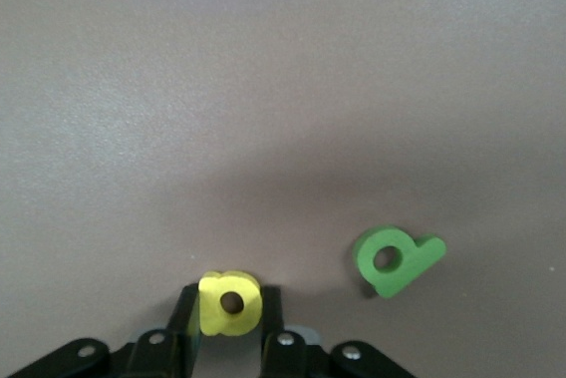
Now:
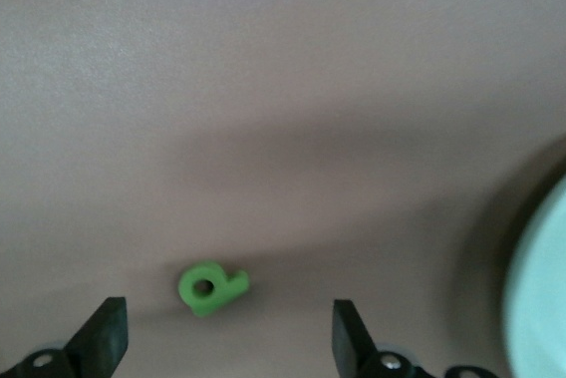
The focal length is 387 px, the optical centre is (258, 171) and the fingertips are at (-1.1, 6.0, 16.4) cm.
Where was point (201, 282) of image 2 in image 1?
[383, 252]
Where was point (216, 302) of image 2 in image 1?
[408, 275]
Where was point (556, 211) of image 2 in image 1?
out of view
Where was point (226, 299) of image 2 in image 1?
[420, 270]
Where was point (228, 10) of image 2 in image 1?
out of view
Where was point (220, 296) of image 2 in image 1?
[411, 267]
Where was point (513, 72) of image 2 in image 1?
out of view
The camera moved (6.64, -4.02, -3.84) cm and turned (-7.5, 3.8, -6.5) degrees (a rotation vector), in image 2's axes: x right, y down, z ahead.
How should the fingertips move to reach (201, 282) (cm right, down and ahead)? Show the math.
Same point in image 1: (383, 252)
Lens distortion: small
Corrected for the turn = (383, 252) rotated by (7.5, -3.8, 6.5) degrees = (346, 211)
Shift in x = 346 - 201 = 145 px
Pixels from centre = 346 - 258 = 88 px
Depth = (focal length * move right - pixels from centre * move ahead) / shift = (387 * 6.64 - 88 * (-3.84)) / 145 = (2569.68 - (-337.92)) / 145 = 2907.6 / 145 = 20.1 cm
Right of the camera = (x - centre x) * depth / focal length = (201 - 258) * 20.1 / 387 = -3.0 cm
Down from the camera = (y - centre y) * depth / focal length = (282 - 171) * 20.1 / 387 = 5.8 cm
Offset = (right, down, depth) - fingertips = (-3.0, 5.8, 20.1) - (-1.1, 6.0, 16.4) = (-1.9, -0.2, 3.7) cm
Would closing now pinch that exact spot? no
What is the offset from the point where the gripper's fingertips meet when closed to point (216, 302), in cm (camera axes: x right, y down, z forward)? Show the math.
Same point in image 1: (408, 275)
Lens distortion: small
Corrected for the turn = (408, 275) rotated by (7.5, -3.8, 6.5) degrees = (366, 235)
Shift in x = 366 - 216 = 150 px
Pixels from centre = 366 - 258 = 108 px
Depth = (focal length * move right - pixels from centre * move ahead) / shift = (387 * 6.64 - 108 * (-3.84)) / 150 = (2569.68 - (-414.72)) / 150 = 2984.4 / 150 = 19.9 cm
Right of the camera = (x - centre x) * depth / focal length = (216 - 258) * 19.9 / 387 = -2.2 cm
Down from the camera = (y - centre y) * depth / focal length = (302 - 171) * 19.9 / 387 = 6.7 cm
Offset = (right, down, depth) - fingertips = (-2.2, 6.7, 19.9) - (-1.1, 6.0, 16.4) = (-1.1, 0.7, 3.5) cm
Would closing now pinch that exact spot? no
